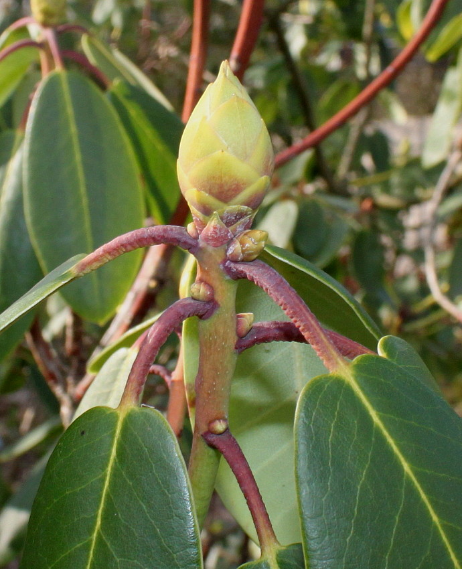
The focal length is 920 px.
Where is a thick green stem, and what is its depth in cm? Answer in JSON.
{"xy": [213, 371], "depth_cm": 17.4}
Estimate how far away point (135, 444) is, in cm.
16.7
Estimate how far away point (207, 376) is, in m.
0.17
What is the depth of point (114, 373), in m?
0.21
